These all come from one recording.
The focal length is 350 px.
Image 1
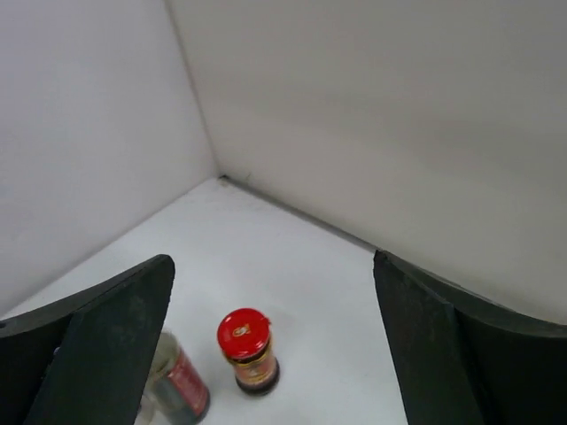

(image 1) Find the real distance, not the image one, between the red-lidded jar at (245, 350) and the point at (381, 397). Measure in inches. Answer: 8.3 in.
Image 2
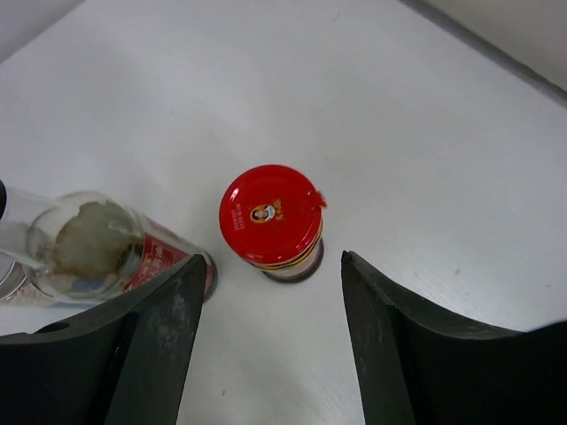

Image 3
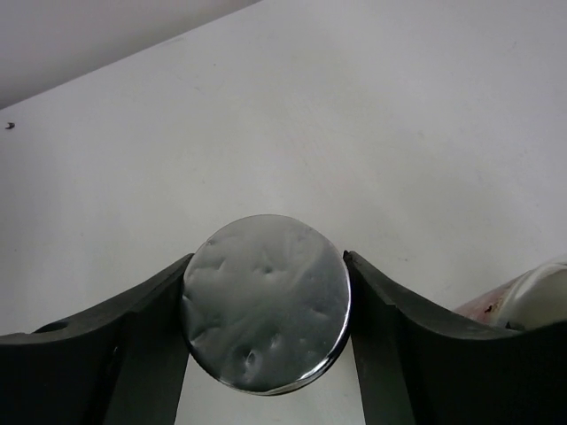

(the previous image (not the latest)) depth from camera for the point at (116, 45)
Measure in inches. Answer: 18.0 in.
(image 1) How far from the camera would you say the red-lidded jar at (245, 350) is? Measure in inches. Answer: 16.1 in.
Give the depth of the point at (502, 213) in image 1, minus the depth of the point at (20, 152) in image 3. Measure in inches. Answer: 5.8 in.
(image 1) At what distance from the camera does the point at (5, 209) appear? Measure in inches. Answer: 24.1 in.
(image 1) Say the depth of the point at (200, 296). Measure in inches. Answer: 25.2 in.
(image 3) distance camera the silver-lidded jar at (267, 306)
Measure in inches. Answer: 4.2 in.
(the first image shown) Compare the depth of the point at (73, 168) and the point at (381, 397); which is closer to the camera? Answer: The point at (381, 397).
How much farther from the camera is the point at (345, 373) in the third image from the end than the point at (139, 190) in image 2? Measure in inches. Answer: 4.7 in.
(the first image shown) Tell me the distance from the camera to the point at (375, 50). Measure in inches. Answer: 18.9 in.
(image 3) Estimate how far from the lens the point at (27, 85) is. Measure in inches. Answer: 15.1 in.
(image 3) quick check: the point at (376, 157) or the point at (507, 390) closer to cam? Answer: The point at (507, 390).
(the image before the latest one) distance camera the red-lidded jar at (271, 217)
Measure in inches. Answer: 8.6 in.
